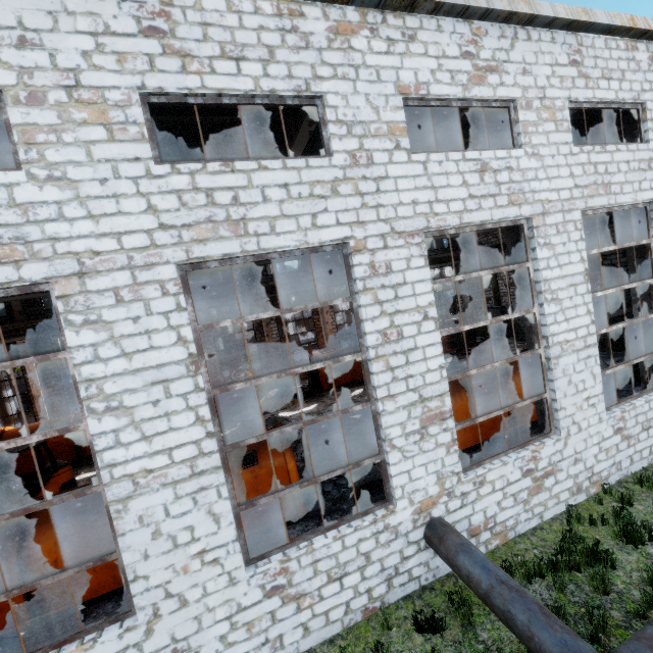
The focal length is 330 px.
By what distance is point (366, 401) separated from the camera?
20.6 ft

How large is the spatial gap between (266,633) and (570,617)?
16.8 ft

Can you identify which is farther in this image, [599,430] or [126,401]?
[599,430]

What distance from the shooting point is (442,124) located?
9977 mm

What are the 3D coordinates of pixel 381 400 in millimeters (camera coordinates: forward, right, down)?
(6141, 1027, 1391)

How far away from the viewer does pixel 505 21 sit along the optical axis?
22.6 ft

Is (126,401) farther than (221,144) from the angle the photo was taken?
No

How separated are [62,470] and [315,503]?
10.1m

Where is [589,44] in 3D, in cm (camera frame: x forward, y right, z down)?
(779, 626, -673)

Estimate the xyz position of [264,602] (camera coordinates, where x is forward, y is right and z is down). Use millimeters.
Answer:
(5496, -1039, 4646)

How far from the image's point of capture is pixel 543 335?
7.62 metres

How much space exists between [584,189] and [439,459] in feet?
23.7

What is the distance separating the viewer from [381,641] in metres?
5.66

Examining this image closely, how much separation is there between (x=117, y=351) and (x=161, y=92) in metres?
3.90

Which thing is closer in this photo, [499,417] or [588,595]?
[588,595]

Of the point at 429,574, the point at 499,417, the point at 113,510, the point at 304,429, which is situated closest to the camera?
the point at 113,510

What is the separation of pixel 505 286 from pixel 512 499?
64.5 feet

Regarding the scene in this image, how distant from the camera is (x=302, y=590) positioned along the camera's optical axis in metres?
5.71

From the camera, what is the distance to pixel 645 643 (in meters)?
3.87

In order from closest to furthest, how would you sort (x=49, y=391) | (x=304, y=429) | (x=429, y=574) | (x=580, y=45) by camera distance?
1. (x=429, y=574)
2. (x=580, y=45)
3. (x=304, y=429)
4. (x=49, y=391)

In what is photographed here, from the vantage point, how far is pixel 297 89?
5.53m

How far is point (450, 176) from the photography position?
6.56 metres

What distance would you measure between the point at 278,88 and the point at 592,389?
9.53 meters
